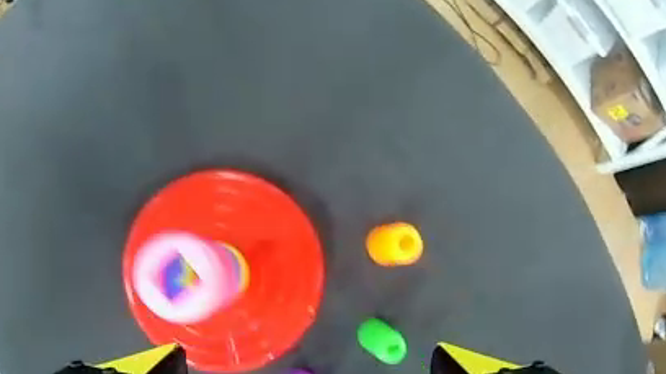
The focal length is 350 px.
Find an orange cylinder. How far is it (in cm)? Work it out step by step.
Location: (395, 244)
Opposite edges: (394, 224), (394, 265)
Size in the image = 265 − 224 = 41 px
True size ≈ 3.3 cm
Depth = focal length × true size / size in the image = 350 × 3.3 / 41 = 28.2 cm
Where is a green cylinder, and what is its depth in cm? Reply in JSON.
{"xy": [377, 337], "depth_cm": 26.6}
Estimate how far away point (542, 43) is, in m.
1.09
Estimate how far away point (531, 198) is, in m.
0.35
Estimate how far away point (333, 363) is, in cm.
29.7
